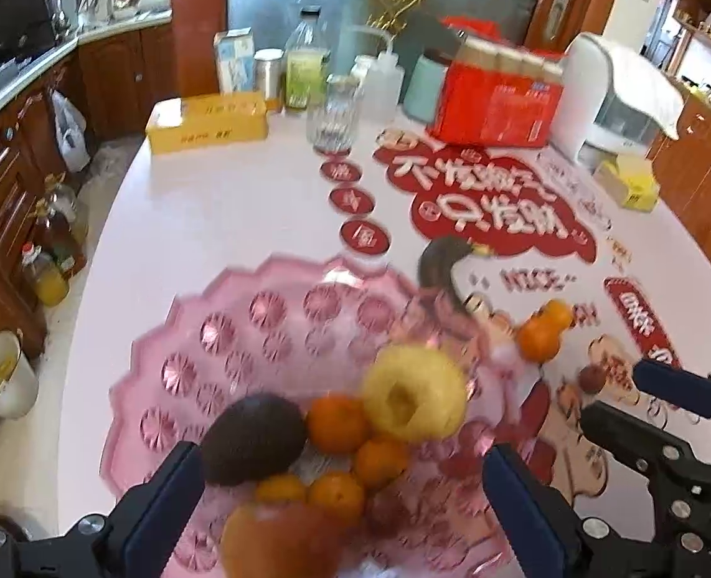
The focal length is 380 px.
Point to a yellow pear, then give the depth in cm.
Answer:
(413, 391), 22.7 cm

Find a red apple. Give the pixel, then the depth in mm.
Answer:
(279, 550), 154 mm

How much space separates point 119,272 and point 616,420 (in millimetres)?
428

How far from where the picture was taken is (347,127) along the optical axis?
0.551 m

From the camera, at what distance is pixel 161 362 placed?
23.8 centimetres

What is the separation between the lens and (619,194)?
62.9 centimetres

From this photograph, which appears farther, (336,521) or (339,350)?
(339,350)

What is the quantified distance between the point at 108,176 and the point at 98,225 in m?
0.405

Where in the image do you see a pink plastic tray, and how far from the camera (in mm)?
[218, 319], 273 mm

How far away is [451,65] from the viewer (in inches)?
20.86

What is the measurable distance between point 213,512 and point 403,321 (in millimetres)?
198

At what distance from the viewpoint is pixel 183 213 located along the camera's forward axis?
42.0 cm

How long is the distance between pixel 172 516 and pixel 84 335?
30.6 cm

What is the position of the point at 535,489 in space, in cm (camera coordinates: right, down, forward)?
(4.7, 4.9, 8.0)

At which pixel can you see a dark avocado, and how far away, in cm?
(254, 448), 21.6 cm

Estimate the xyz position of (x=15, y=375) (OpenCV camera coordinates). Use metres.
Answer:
(-1.023, 0.214, 0.793)

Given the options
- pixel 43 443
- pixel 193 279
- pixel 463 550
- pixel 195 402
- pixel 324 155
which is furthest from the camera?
pixel 43 443

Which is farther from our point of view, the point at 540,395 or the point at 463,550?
the point at 540,395

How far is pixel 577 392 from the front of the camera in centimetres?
33.6

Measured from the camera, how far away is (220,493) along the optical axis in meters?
0.218

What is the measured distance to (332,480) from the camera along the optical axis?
223 mm
